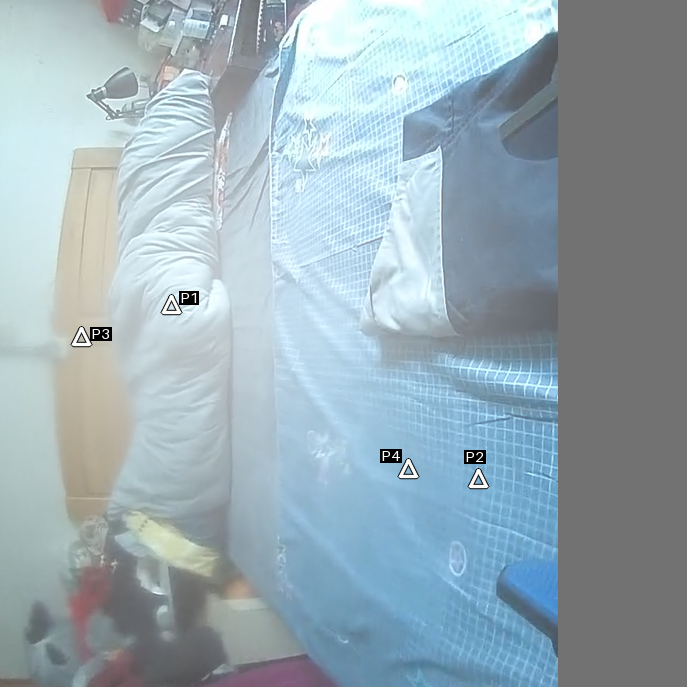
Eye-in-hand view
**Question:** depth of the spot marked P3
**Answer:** about 1.86 metres

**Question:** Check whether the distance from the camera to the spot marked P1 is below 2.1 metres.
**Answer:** yep

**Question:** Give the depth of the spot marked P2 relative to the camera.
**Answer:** about 0.48 metres

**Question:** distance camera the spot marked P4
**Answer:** about 0.60 metres

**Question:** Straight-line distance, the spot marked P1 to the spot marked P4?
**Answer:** about 0.89 metres

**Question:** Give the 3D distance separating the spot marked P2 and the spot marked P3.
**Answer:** about 1.73 metres

